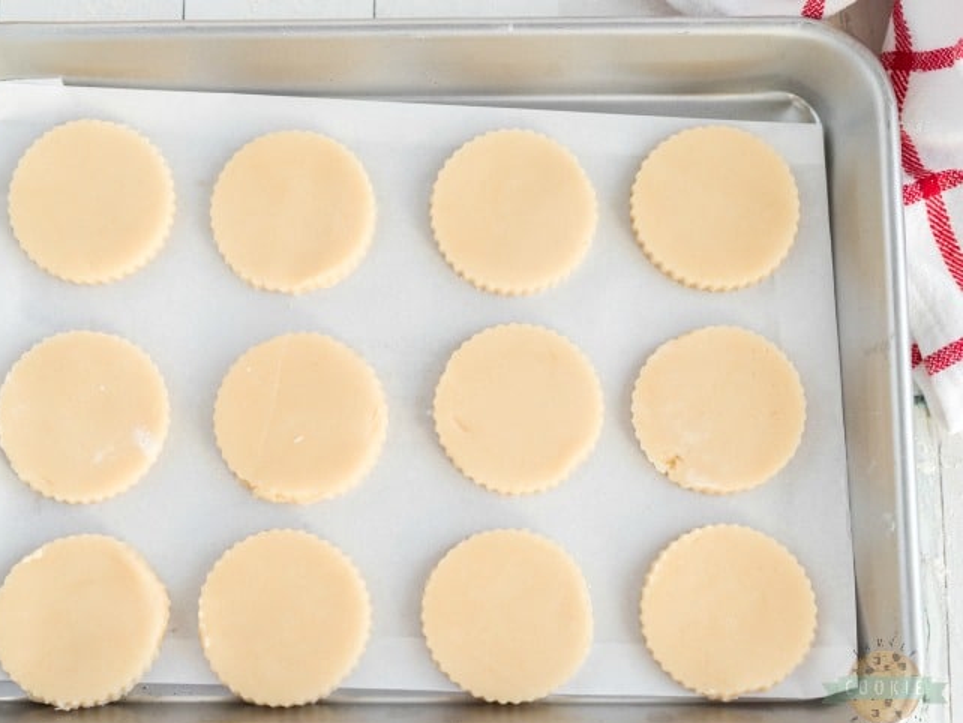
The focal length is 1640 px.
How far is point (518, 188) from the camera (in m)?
0.568
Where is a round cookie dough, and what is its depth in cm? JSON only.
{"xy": [78, 621], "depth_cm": 54.0}
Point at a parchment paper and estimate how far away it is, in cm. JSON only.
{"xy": [408, 369], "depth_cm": 56.4}
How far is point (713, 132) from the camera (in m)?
0.573
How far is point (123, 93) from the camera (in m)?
0.575
